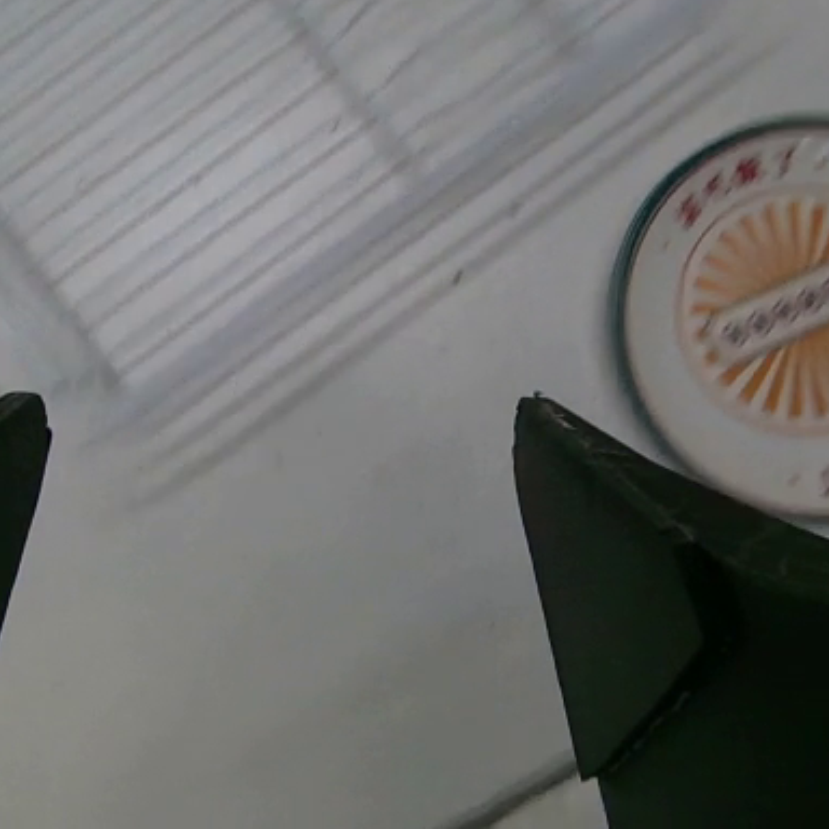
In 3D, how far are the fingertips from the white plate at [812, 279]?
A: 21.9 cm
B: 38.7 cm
B

